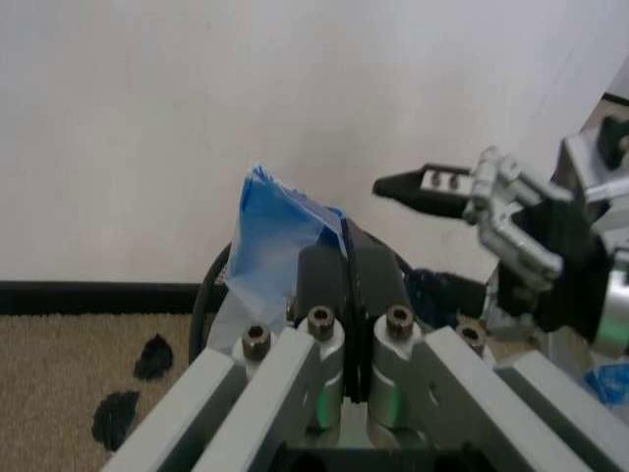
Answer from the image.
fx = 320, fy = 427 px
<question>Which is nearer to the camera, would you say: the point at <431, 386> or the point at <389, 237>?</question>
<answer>point at <431, 386></answer>
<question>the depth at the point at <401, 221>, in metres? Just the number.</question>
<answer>0.549</answer>
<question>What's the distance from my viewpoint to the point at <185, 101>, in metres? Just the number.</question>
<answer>0.369</answer>
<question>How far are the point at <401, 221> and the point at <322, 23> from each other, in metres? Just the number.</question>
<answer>0.286</answer>
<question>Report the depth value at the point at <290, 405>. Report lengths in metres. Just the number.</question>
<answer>0.068</answer>
